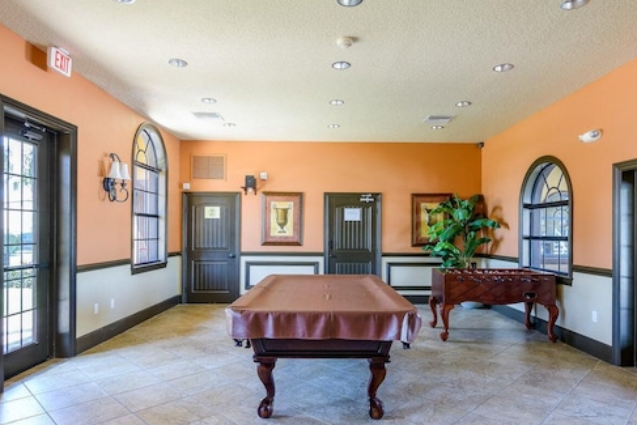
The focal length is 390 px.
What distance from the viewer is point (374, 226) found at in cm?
699

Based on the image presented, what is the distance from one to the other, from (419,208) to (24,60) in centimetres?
572

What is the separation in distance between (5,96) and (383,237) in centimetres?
540

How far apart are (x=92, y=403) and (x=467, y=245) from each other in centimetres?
551

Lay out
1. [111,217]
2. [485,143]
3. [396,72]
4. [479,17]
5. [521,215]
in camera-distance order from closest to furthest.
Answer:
1. [479,17]
2. [396,72]
3. [111,217]
4. [521,215]
5. [485,143]

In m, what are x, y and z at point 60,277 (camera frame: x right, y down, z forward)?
(-2.64, 0.68, 4.02)

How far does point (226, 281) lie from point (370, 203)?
295cm

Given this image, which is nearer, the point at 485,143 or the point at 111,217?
the point at 111,217

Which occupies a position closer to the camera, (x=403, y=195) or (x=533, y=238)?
(x=533, y=238)

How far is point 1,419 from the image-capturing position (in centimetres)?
267

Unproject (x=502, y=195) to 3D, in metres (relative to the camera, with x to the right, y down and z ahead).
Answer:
(3.01, -0.26, 6.25)

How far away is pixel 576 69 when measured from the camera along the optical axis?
3.90 meters

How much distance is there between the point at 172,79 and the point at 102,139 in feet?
3.91

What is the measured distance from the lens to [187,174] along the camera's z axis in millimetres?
7030

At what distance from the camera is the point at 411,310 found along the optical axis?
2469 mm

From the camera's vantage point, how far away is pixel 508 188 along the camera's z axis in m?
6.07

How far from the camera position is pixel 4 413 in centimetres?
274

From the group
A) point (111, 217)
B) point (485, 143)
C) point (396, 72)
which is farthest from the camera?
point (485, 143)

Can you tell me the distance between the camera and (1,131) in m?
3.23

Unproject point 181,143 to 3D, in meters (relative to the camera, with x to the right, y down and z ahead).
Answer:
(-2.44, -1.22, 7.08)

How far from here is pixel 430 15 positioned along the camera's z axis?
297cm

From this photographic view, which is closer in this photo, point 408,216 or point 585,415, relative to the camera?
point 585,415

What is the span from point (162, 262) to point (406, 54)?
15.6ft
